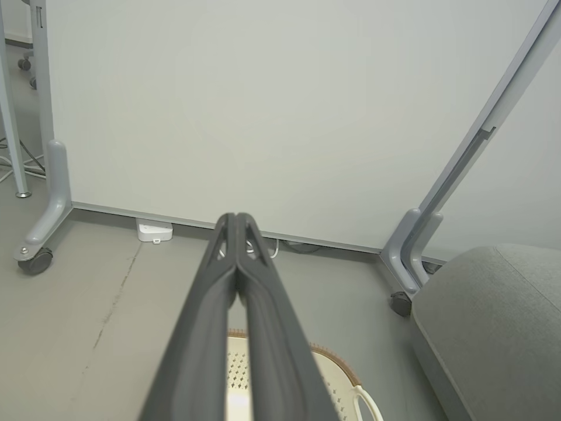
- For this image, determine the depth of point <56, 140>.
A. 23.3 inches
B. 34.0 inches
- A
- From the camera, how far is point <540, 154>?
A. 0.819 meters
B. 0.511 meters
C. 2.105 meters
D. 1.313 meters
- A
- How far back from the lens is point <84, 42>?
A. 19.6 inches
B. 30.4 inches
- A
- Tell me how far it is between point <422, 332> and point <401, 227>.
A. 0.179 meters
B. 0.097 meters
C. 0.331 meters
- C
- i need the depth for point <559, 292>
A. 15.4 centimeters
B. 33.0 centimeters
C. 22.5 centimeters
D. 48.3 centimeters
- D
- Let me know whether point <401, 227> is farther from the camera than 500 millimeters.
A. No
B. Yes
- B
